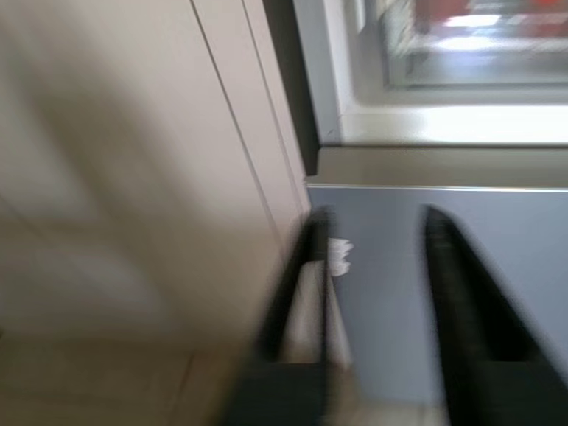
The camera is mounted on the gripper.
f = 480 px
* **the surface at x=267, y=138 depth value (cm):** 61.2
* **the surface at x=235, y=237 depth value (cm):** 79.6
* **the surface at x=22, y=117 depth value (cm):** 66.8
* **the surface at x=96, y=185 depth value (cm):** 75.6
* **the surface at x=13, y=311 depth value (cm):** 121.5
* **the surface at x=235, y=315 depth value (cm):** 102.6
